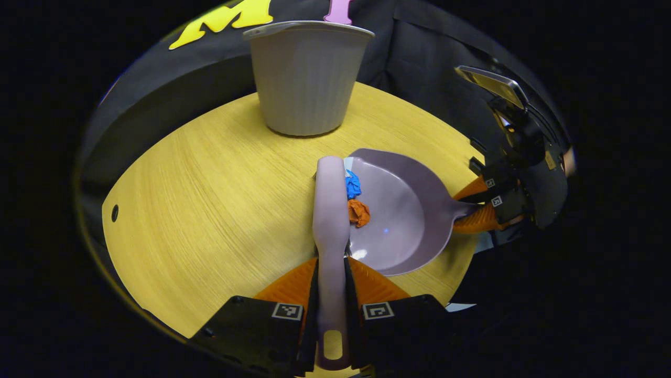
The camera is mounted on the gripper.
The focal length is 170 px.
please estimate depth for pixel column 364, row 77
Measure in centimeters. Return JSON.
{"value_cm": 48.7}
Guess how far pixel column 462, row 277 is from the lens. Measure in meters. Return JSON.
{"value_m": 0.172}
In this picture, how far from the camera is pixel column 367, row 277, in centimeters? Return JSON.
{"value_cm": 10.7}
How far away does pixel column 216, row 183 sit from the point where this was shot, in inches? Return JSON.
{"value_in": 7.3}
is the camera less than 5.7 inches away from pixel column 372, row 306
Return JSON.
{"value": true}
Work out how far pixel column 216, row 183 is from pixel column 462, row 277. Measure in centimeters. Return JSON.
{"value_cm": 40.5}
